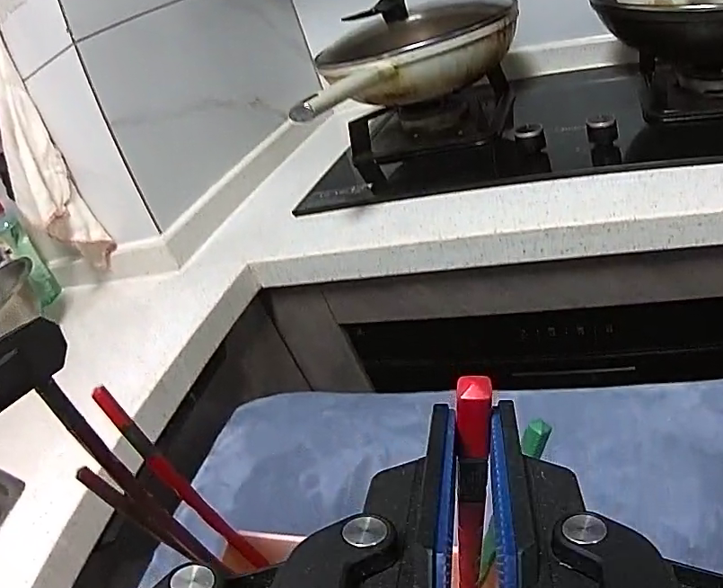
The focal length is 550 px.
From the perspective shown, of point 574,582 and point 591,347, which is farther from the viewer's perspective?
point 591,347

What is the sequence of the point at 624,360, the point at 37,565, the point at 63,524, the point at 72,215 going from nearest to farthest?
the point at 37,565 < the point at 63,524 < the point at 624,360 < the point at 72,215

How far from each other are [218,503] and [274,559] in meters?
0.24

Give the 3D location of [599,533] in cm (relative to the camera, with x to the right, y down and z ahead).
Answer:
(3.3, 3.5, 7.0)

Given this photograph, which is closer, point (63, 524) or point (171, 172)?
point (63, 524)

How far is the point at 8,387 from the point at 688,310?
0.63m

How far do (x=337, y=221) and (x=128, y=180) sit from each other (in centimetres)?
30.5

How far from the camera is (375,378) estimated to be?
80.6 centimetres

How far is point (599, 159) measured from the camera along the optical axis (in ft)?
1.98

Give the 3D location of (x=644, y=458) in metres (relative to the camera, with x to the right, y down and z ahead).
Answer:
(0.199, 0.121, 0.350)

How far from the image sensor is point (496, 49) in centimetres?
70.9

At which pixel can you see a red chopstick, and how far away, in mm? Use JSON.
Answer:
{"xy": [471, 427], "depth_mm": 112}

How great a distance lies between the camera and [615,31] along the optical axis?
0.65 meters

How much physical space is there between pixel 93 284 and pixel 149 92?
0.34 meters

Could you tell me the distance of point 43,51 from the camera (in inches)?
25.06

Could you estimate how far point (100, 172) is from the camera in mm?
733

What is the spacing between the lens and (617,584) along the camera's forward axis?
0.195 feet

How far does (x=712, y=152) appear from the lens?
0.53 meters
